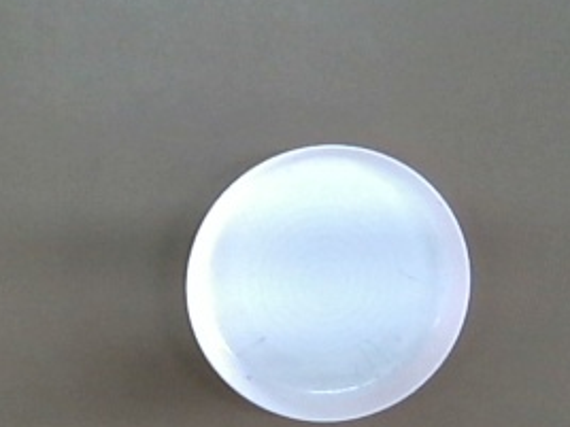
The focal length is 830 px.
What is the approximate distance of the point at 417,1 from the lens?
1.759 ft

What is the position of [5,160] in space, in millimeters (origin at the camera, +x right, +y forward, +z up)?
(-182, 526, 34)

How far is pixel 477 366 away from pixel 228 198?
0.685 ft

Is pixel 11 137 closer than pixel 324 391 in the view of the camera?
Yes

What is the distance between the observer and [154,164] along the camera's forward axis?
53.6 cm

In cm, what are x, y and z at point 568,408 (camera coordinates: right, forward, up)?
(19.7, 58.1, -13.7)

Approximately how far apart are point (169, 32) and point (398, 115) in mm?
157

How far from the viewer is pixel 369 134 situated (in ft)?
1.789

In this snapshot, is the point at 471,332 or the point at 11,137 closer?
the point at 11,137

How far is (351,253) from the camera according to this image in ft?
1.816

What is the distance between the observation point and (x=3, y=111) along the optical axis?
0.522 metres

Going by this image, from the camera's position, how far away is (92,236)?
0.538 m

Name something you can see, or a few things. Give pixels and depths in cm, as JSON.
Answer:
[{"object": "pale pink plate", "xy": [330, 281], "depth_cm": 55.5}]

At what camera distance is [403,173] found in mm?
534

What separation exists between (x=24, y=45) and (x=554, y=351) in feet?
1.339

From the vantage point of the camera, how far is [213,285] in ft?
1.788

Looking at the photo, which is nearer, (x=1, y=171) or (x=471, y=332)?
(x=1, y=171)

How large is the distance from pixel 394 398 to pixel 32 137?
0.967ft
